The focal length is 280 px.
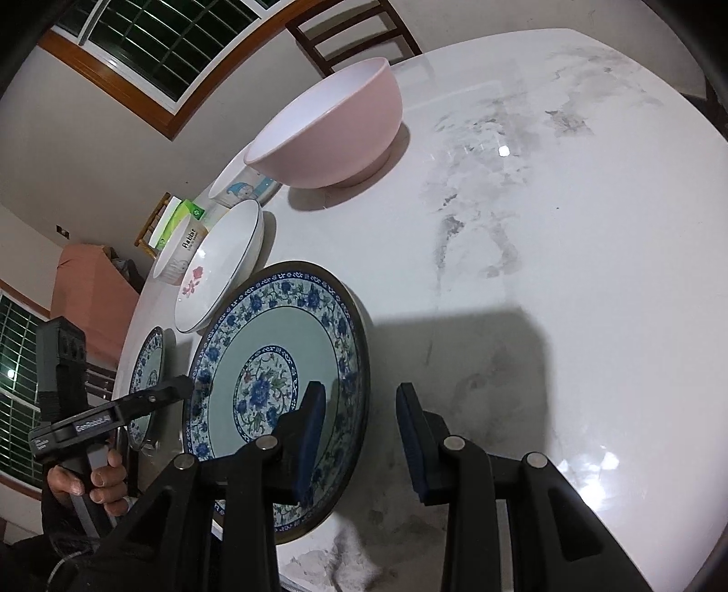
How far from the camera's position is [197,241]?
0.339m

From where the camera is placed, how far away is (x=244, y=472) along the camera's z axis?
0.061 meters

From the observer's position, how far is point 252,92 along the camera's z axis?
32.82 inches

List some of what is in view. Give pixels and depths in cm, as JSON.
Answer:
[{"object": "marble table", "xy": [569, 228], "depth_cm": 11.4}]

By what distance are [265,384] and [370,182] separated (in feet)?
0.601

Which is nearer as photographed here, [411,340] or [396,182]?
[411,340]

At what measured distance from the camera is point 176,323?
10.79 inches

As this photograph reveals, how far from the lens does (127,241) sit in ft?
5.495

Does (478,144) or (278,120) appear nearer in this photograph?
(478,144)

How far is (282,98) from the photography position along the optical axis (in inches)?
34.50

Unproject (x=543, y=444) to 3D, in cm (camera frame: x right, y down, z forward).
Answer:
(7.6, 5.3, 8.8)

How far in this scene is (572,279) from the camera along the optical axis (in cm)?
10.6

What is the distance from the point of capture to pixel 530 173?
0.456ft

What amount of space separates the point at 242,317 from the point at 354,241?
11.2 cm

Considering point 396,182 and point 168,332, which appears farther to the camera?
point 168,332

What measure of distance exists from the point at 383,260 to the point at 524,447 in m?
0.135

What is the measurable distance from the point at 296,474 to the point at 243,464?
0.050 feet

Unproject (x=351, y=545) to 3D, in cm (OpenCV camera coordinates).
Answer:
(-0.4, 12.1, 11.0)
